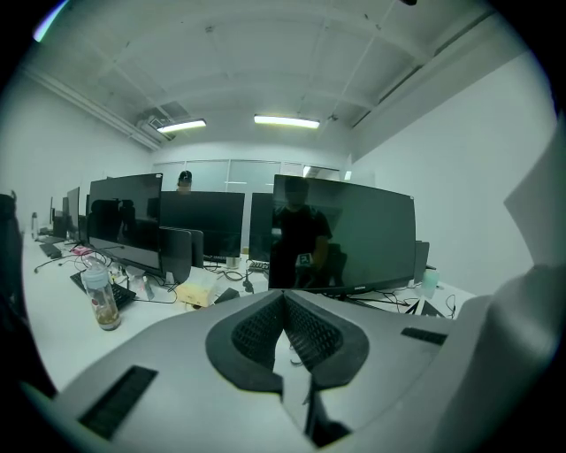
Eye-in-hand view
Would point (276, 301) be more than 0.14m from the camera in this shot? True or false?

false

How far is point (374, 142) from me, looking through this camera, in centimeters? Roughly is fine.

about 226cm

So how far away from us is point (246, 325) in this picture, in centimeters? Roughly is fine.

about 7cm

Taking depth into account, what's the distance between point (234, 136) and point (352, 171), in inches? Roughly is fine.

about 121in

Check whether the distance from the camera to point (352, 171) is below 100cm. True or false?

false

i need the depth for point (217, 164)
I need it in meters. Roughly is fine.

about 2.93m

